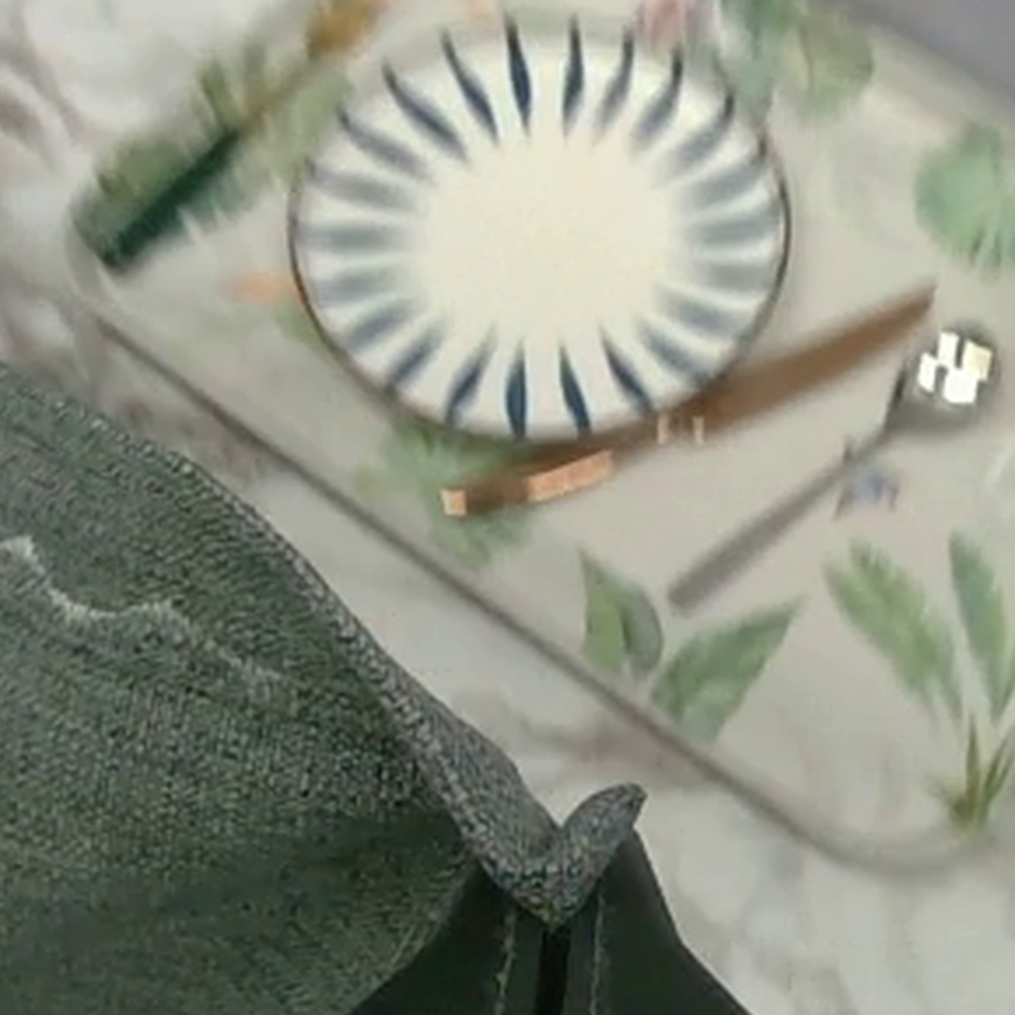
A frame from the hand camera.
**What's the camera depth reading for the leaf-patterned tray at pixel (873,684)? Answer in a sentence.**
I'd say 0.519 metres.

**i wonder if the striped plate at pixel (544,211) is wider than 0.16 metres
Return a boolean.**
True

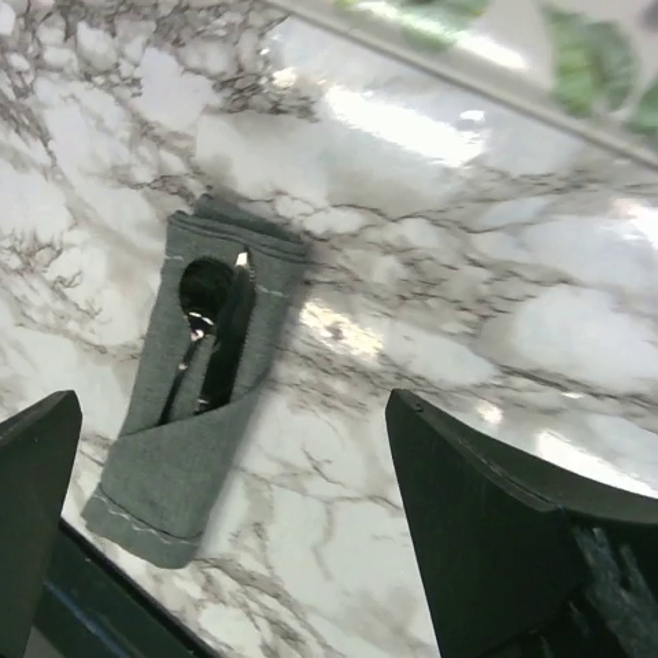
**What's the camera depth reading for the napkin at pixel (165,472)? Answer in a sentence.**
I'd say 0.359 metres.

